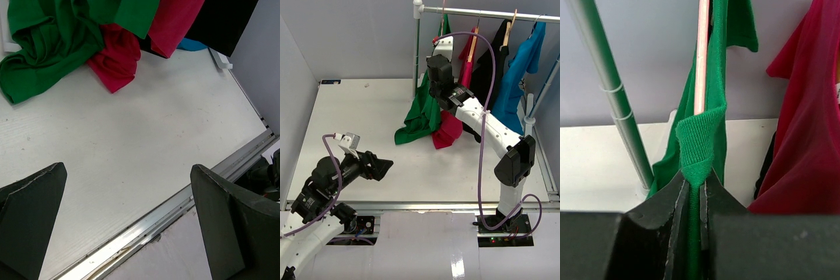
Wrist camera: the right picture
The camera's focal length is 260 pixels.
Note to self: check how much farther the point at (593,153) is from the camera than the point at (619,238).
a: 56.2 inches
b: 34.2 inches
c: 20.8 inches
c
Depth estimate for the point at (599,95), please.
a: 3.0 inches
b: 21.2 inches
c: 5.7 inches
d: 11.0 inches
b
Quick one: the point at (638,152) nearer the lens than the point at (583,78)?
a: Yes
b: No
a
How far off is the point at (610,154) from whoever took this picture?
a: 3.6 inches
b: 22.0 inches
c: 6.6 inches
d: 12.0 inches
b
